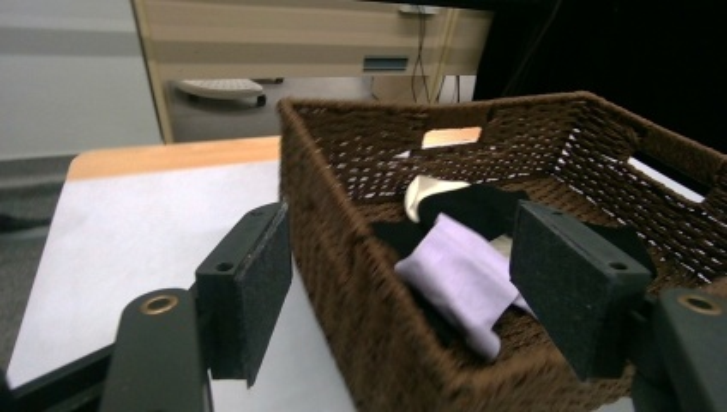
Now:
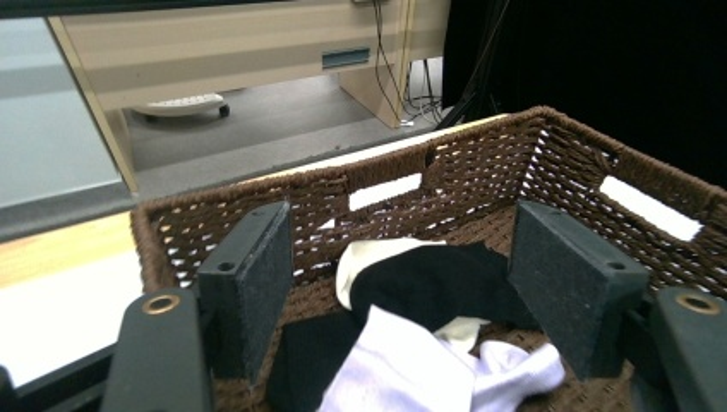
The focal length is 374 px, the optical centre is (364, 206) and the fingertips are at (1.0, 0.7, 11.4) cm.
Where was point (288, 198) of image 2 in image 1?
[382, 122]
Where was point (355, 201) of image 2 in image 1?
[428, 140]
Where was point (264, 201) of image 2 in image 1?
[364, 121]
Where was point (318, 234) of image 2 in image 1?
[395, 160]
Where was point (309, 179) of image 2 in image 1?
[400, 109]
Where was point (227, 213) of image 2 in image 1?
[335, 124]
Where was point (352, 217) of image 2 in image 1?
[422, 153]
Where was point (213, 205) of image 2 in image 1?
[330, 112]
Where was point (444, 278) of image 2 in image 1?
[496, 206]
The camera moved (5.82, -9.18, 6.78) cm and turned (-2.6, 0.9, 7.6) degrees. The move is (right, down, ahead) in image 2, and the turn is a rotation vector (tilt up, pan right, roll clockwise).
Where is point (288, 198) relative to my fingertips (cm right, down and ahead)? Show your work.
Match in image 1: (382, 122)
Lens distortion: small
Corrected for the turn = (382, 122) rotated by (2.6, -0.9, -7.6) degrees = (364, 103)
Disparity in y = 103 - 198 = -95 px
Pixels from centre = 103 - 206 = -103 px
Depth = (focal length * move down - pixels from centre * move ahead) / disparity = (374 * (-9.18) - (-103) * 6.78) / (-95) = (-3433.32 - (-698.34)) / (-95) = -2734.98 / (-95) = 28.8 cm
Right of the camera = (x - centre x) * depth / focal length = (288 - 364) * 28.8 / 374 = -5.9 cm
Down from the camera = (y - centre y) * depth / focal length = (198 - 206) * 28.8 / 374 = -0.6 cm
Offset = (right, down, depth) - fingertips = (-5.9, -0.6, 28.8) - (1.0, 0.7, 11.4) = (-6.9, -1.3, 17.4) cm
Between the fingers? no
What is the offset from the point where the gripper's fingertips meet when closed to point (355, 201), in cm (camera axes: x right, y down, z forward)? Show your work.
Match in image 1: (428, 140)
Lens distortion: small
Corrected for the turn = (428, 140) rotated by (2.6, -0.9, -7.6) degrees = (412, 115)
Disparity in y = 115 - 201 = -86 px
Pixels from centre = 115 - 206 = -91 px
Depth = (focal length * move down - pixels from centre * move ahead) / disparity = (374 * (-9.18) - (-91) * 6.78) / (-86) = (-3433.32 - (-616.98)) / (-86) = -2816.34 / (-86) = 32.7 cm
Right of the camera = (x - centre x) * depth / focal length = (355 - 364) * 32.7 / 374 = -0.8 cm
Down from the camera = (y - centre y) * depth / focal length = (201 - 206) * 32.7 / 374 = -0.4 cm
Offset = (right, down, depth) - fingertips = (-0.8, -0.4, 32.7) - (1.0, 0.7, 11.4) = (-1.8, -1.1, 21.3) cm
Between the fingers? no
